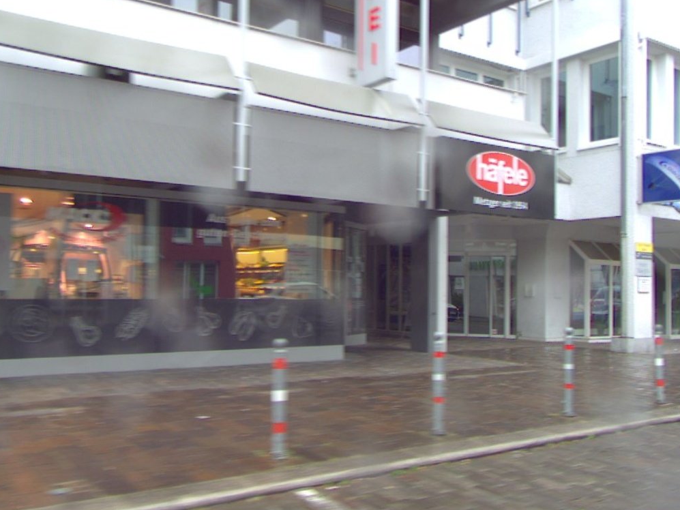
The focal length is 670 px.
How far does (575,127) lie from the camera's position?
16536mm

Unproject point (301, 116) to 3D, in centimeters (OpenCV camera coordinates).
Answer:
(-50, -168, 852)

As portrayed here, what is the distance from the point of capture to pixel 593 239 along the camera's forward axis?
750 inches

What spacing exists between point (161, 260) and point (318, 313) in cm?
301

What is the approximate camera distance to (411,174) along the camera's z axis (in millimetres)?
9711

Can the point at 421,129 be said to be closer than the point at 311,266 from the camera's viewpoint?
Yes

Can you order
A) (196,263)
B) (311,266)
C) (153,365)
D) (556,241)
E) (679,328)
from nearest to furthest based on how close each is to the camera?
1. (153,365)
2. (196,263)
3. (311,266)
4. (556,241)
5. (679,328)

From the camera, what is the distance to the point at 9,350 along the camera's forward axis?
8307mm

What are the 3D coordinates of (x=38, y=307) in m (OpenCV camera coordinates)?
(-4.06, 0.69, 8.56)

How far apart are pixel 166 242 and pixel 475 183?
15.5 ft

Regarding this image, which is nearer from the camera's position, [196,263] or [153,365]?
[153,365]

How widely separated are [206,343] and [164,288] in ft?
3.49

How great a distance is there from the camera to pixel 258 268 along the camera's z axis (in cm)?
1770

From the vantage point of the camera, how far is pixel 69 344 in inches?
348

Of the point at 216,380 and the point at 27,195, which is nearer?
the point at 216,380

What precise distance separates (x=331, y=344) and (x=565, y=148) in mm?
8140

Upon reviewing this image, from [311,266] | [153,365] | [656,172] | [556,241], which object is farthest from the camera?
[556,241]

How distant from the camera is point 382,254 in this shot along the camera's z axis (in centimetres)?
2190

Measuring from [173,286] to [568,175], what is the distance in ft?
33.7

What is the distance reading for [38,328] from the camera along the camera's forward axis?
28.2 ft

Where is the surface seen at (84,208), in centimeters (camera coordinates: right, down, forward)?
(-362, -63, 910)

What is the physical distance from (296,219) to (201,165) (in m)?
4.34

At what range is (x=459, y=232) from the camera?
61.6ft
